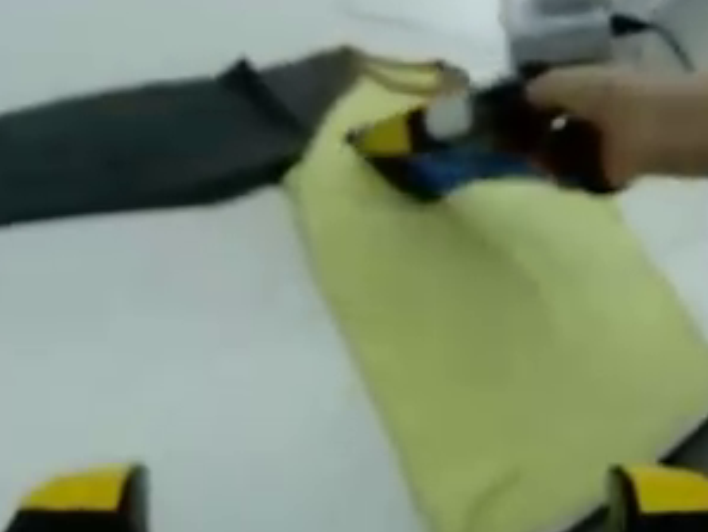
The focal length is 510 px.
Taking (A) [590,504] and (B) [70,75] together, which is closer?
(A) [590,504]

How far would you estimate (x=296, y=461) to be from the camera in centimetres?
21.9

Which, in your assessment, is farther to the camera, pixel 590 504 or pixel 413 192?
pixel 413 192

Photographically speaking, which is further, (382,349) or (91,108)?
(91,108)

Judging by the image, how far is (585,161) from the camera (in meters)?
0.28

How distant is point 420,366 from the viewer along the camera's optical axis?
276mm

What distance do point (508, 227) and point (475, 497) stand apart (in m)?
0.23

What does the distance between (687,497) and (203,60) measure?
1.418 feet

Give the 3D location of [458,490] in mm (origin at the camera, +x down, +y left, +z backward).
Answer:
(113, -52, -235)

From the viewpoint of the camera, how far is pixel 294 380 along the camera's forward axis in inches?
9.67

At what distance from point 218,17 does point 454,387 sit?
0.41m

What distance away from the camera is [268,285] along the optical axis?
0.910 ft

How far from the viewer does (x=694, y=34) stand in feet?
12.29

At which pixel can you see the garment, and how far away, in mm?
(511,332), 319 mm

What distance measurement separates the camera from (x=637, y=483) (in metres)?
0.09

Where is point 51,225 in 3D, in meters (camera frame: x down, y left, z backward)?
(-0.022, 0.168, -0.244)

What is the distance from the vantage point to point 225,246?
0.926ft

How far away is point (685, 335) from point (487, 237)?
0.757 ft
